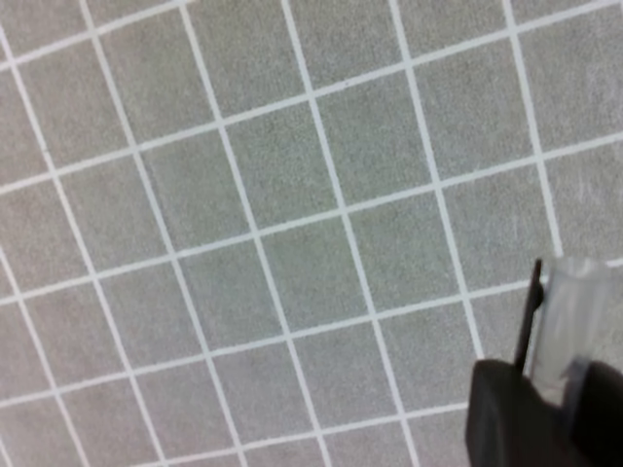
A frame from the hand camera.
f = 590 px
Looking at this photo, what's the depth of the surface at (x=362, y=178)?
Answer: Around 24.3 centimeters.
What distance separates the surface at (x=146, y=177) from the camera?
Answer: 25.5 centimeters from the camera.
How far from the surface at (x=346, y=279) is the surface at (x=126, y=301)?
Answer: Around 10.1 centimeters.
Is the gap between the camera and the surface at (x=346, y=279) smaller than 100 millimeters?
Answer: No.
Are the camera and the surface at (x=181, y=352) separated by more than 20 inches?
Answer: No.
